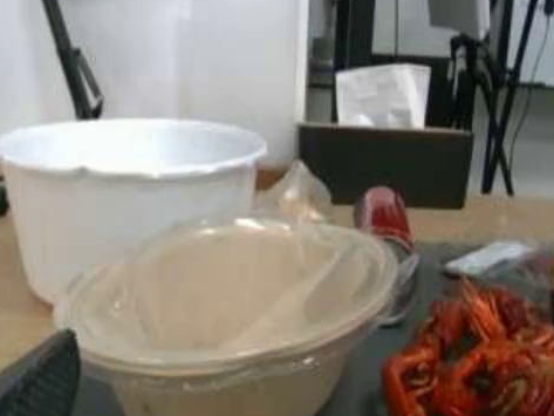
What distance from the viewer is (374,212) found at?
520mm

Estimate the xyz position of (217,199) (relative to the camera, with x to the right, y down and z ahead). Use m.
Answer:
(-0.044, -0.004, 0.420)

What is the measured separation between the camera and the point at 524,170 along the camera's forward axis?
2962 mm

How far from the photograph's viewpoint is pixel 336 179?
76.1cm

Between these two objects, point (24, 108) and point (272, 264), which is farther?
point (24, 108)

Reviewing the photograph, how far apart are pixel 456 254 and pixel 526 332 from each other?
215 millimetres

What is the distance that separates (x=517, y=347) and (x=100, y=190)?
28.3 cm

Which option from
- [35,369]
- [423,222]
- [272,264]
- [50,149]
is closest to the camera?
[35,369]

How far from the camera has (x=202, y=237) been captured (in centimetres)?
34.6

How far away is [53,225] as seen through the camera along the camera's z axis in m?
0.41

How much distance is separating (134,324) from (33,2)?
2.358ft

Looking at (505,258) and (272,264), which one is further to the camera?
(505,258)

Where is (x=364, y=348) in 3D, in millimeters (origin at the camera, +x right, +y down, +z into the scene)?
(63, 75, 402)

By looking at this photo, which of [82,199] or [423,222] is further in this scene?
[423,222]

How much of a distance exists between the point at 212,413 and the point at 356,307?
0.283 feet

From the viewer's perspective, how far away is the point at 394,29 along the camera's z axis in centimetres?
268.1

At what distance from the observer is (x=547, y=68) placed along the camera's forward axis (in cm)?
265.8

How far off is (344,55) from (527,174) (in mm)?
2292

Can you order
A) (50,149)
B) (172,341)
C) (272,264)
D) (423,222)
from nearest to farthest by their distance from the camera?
(172,341)
(272,264)
(50,149)
(423,222)

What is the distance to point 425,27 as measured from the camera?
2679 mm

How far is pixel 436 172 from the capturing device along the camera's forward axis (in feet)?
2.52

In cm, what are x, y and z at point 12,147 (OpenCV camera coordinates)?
(-22.0, -3.7, 47.2)

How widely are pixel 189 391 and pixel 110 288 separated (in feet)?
0.22
